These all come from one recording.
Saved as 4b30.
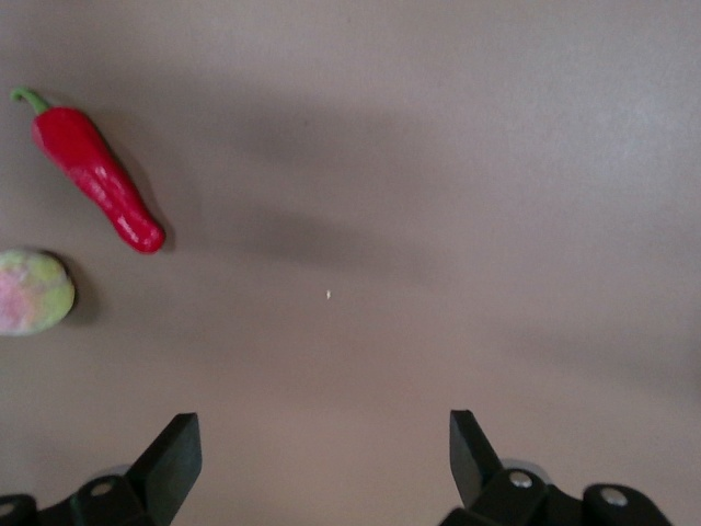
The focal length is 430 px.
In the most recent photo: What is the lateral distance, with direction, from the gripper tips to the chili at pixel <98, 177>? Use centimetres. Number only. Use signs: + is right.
-19.2
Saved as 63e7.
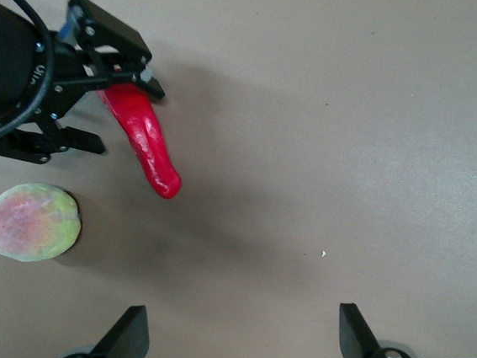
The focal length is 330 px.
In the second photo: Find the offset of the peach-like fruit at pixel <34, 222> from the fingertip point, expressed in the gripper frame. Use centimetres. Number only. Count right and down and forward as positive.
(-20.0, -1.7, 13.7)
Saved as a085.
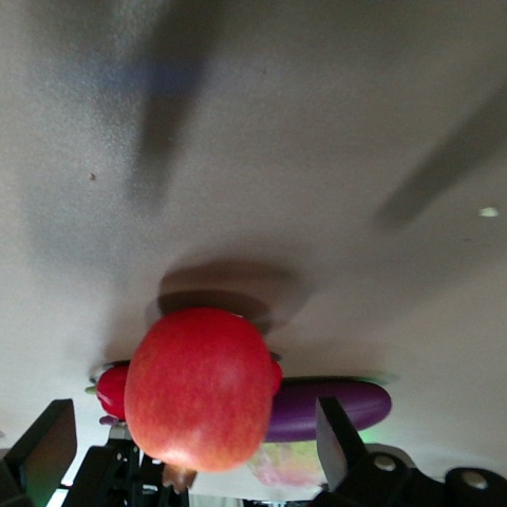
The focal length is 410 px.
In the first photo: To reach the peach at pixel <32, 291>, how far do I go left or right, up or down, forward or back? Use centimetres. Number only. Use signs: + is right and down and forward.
(-26.9, -1.3, 21.0)
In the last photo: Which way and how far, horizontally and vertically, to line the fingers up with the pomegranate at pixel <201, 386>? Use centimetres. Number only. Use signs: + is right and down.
(0.1, -0.2)
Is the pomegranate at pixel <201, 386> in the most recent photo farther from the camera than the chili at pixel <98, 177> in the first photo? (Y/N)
N
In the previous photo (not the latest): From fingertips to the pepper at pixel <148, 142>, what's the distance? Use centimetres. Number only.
20.3
